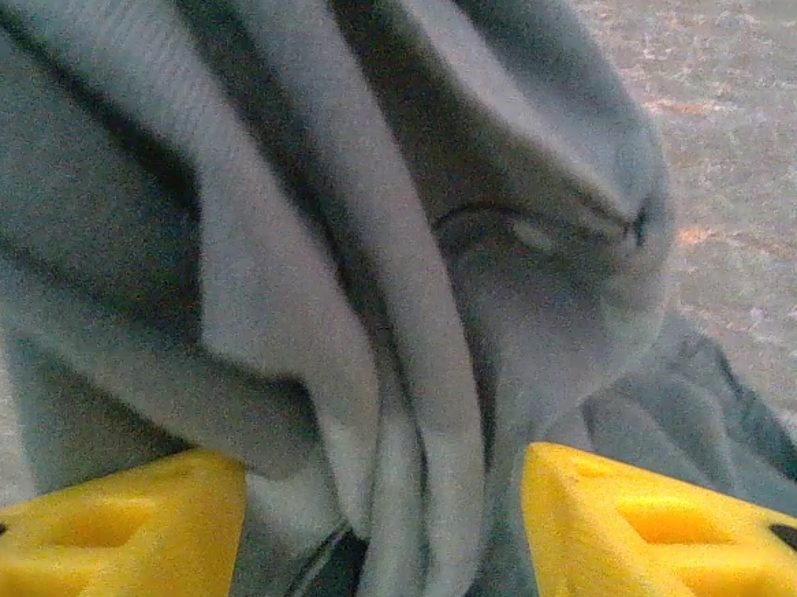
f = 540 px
Question: fingertips to the cloth at (222, 148), full move in tool frame pls
[cm] No need to be exact.
Answer: left: 2 centimetres, up: 6 centimetres, back: 1 centimetre

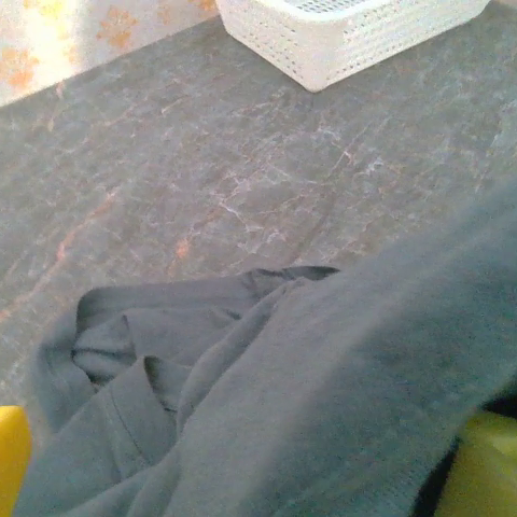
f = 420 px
Question: fingertips to the white basket at (320, 40), full move in tool frame pls
[cm] No need to be exact.
Answer: right: 11 centimetres, up: 9 centimetres, forward: 39 centimetres

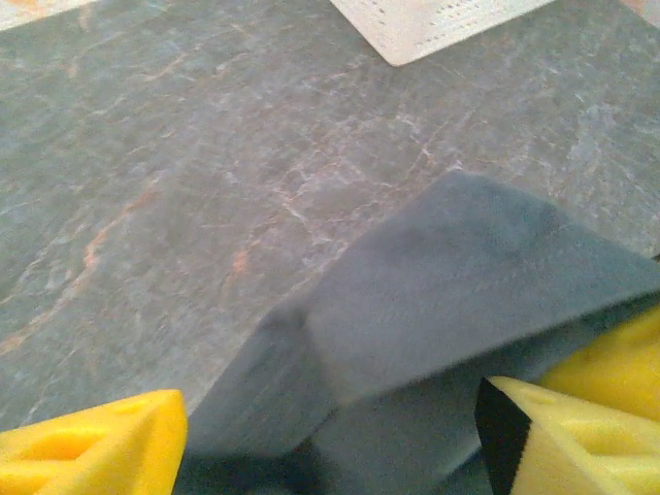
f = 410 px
Question: fingertips to the white basket at (406, 30), full move in tool frame pls
[cm] No need to be exact.
Answer: right: 7 centimetres, up: 9 centimetres, forward: 33 centimetres

